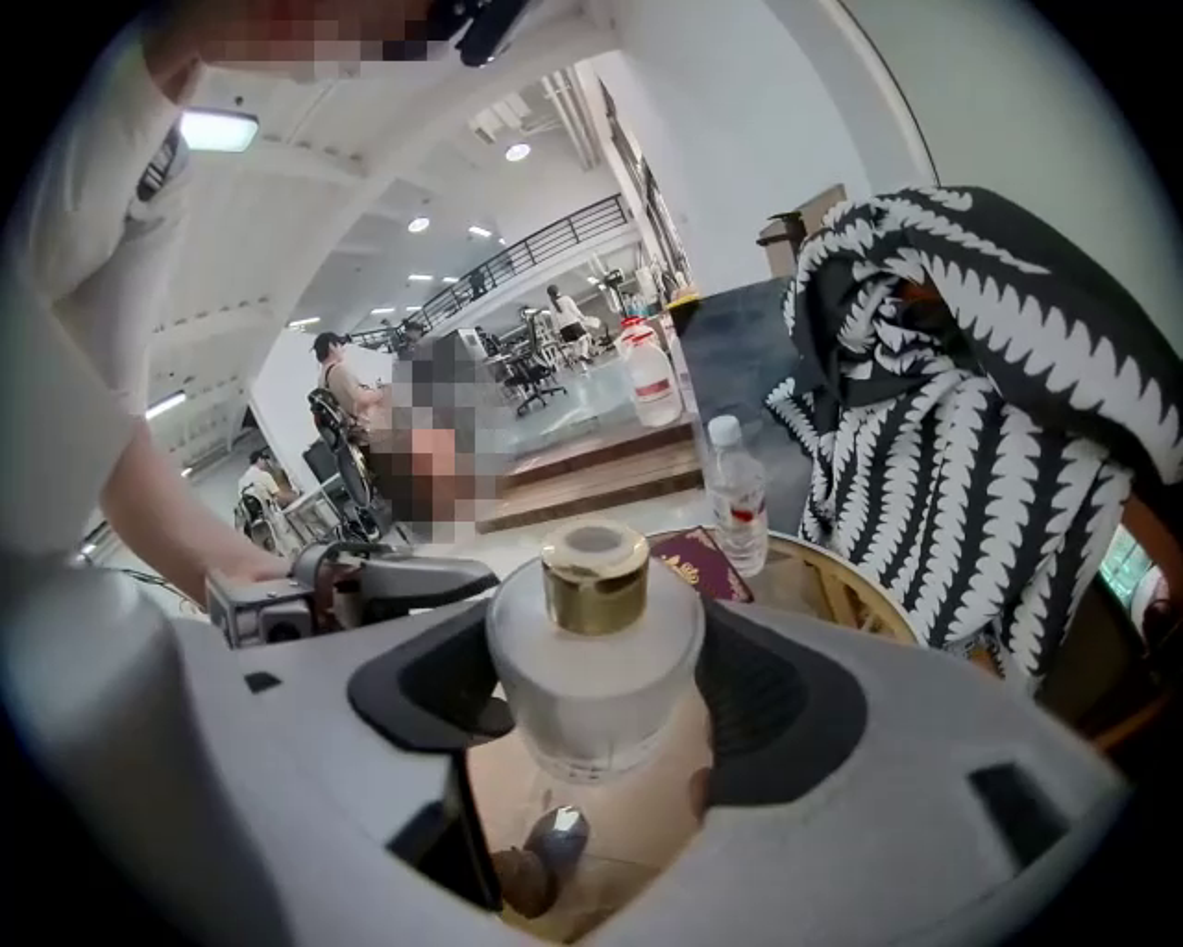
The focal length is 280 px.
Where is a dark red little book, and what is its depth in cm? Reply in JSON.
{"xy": [692, 553], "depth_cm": 38.4}
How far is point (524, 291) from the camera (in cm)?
570.2
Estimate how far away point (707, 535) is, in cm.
40.2
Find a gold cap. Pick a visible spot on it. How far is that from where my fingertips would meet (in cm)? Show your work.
Where the fingertips would meet: at (576, 603), depth ≈ 10.7 cm
Gold cap: at (594, 561), depth ≈ 6.5 cm
Ahead = object depth − fingertip depth = 6.5 − 10.7 = -4.2 cm
Right of the fingertips ≈ 0.7 cm
Down from the fingertips ≈ -3.2 cm
Straight-line distance = √(ahead² + right² + down²) = √((-4.2)² + 0.7² + (-3.2)²) = 5.3 cm
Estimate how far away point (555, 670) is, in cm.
6.2
